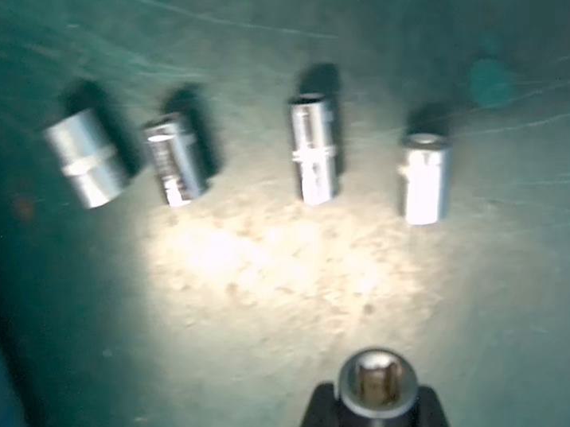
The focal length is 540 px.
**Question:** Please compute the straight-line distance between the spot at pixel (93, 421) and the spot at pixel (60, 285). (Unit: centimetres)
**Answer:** 4.7 cm.

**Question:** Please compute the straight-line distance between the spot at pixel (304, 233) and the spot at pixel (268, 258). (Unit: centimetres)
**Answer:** 1.3 cm.

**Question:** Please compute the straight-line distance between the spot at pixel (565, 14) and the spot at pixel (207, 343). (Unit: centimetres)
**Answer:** 13.5 cm.

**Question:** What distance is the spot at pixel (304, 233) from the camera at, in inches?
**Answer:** 6.1 in.

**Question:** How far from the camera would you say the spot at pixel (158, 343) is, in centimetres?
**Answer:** 18.0 cm.

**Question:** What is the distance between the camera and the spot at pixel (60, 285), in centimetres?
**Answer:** 17.8 cm.

